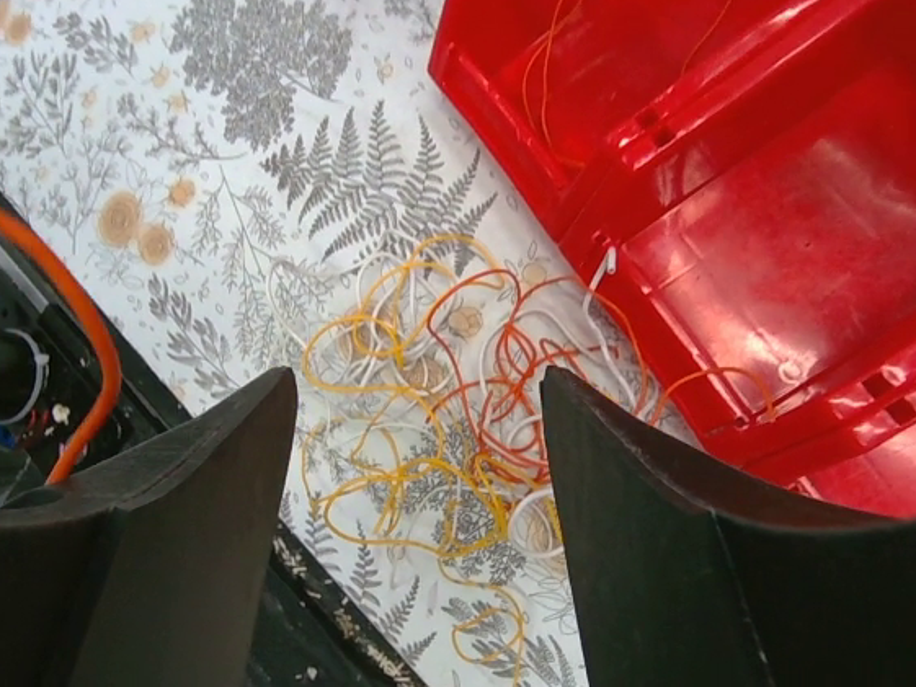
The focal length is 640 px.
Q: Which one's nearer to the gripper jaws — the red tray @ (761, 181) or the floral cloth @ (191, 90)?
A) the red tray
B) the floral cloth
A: A
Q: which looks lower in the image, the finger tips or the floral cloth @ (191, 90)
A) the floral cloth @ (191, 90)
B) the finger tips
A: B
